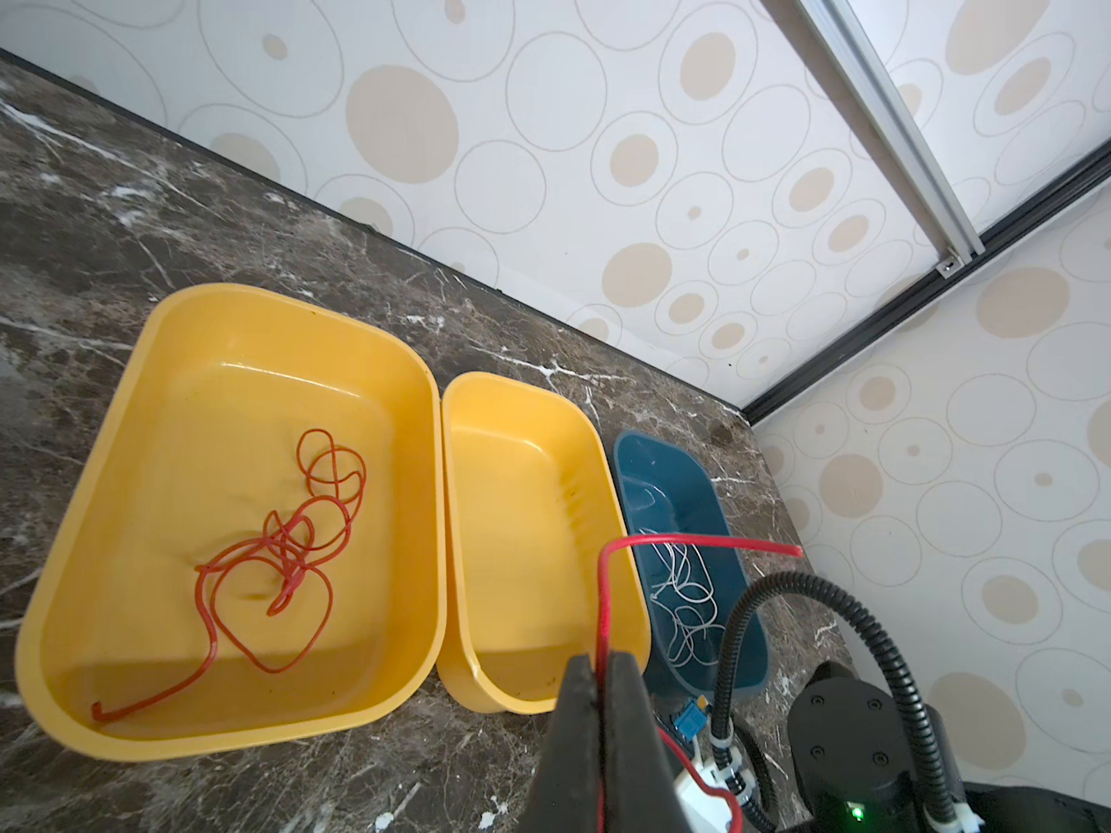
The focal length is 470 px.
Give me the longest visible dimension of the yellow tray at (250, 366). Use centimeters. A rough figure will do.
25 cm
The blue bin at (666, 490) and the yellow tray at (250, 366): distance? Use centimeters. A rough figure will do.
43 cm
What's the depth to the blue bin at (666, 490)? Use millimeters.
577 mm
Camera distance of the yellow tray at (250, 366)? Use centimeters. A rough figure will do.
33 cm
